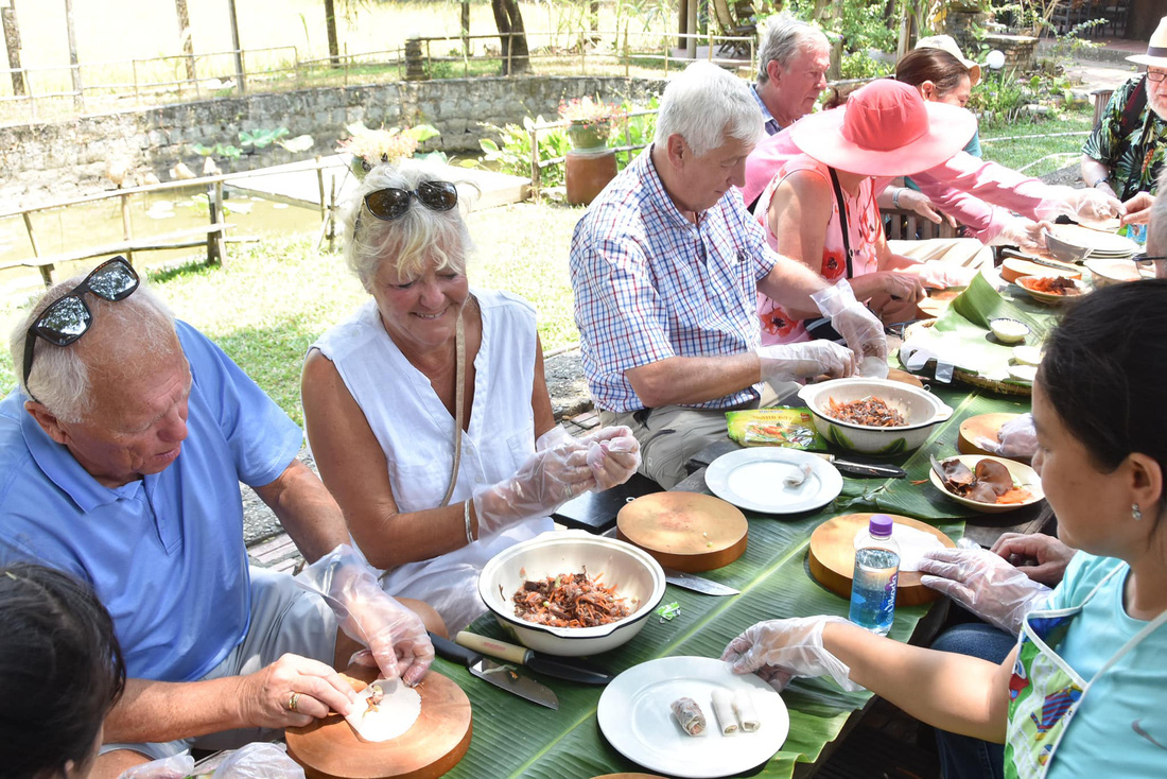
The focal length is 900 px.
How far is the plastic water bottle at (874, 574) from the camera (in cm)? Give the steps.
Edges: (882, 514), (873, 633)
Actual span: about 22.0 cm
Span in pixels = sqrt((882 - 873)^2 + (633 - 514)^2) = 119 px
Depth = focal length * actual span / span in pixels = 900 * 22.0 / 119 = 166.4 cm
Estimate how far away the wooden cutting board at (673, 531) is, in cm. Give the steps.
Edges: (617, 524), (748, 534)
Actual span: about 28.6 cm
Span in pixels = sqrt((748 - 617)^2 + (534 - 524)^2) = 131 px
Depth = focal length * actual span / span in pixels = 900 * 28.6 / 131 = 196.5 cm
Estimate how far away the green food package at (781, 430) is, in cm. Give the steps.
Edges: (726, 424), (816, 429)
Actual span: about 25.2 cm
Span in pixels = sqrt((816 - 726)^2 + (429 - 424)^2) = 90 px
Depth = focal length * actual span / span in pixels = 900 * 25.2 / 90 = 252.0 cm
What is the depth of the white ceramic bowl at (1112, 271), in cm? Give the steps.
Edges: (1090, 274), (1136, 265)
Actual span: about 18.6 cm
Span in pixels = sqrt((1136 - 1090)^2 + (274 - 265)^2) = 47 px
Depth = focal length * actual span / span in pixels = 900 * 18.6 / 47 = 356.2 cm
